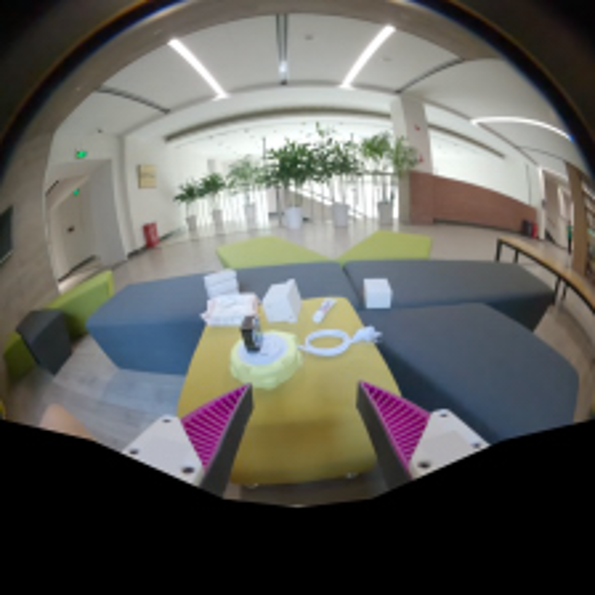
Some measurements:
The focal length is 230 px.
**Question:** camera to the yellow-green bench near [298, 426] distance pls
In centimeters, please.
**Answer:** ~33.6 cm

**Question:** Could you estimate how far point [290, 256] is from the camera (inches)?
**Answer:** ~51.6 in

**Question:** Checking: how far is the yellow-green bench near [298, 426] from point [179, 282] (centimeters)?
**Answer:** ~98.8 cm

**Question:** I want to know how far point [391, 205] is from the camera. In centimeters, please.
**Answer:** ~441.6 cm

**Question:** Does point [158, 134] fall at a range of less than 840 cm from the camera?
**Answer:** yes

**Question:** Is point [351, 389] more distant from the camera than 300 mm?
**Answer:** yes

